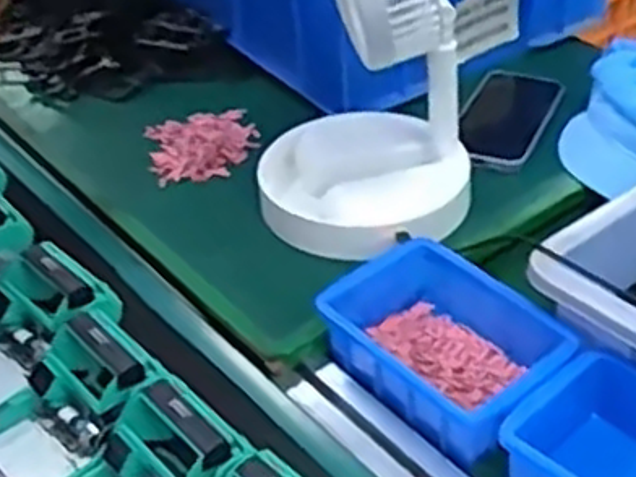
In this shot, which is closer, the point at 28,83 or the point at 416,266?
the point at 416,266

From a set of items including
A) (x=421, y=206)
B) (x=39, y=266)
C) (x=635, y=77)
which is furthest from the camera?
(x=635, y=77)

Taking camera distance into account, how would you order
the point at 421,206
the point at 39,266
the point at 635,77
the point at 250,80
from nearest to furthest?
the point at 39,266 → the point at 421,206 → the point at 635,77 → the point at 250,80

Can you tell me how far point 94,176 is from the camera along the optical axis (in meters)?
0.847

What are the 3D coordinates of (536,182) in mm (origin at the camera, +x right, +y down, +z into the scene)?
(175, -45, 807)

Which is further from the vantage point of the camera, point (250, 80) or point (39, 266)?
point (250, 80)

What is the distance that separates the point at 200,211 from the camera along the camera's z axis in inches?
31.07

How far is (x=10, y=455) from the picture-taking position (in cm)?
59.3

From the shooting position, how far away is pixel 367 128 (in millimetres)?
789

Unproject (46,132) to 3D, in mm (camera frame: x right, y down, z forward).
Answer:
(-226, -91, 892)

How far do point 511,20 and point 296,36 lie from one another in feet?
0.650

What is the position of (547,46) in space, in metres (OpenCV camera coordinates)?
(0.217, -0.182, 0.940)

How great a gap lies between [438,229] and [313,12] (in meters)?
0.207

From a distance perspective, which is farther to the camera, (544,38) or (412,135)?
(544,38)

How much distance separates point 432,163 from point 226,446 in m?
0.306

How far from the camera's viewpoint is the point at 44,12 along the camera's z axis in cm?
101.7

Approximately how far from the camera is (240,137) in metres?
0.836

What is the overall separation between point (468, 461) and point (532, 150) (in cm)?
29.9

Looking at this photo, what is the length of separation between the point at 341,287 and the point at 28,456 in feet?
0.656

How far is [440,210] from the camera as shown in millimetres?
729

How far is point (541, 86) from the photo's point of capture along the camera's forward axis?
98.0cm

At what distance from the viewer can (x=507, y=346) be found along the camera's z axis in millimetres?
656

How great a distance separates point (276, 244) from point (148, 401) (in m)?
0.216
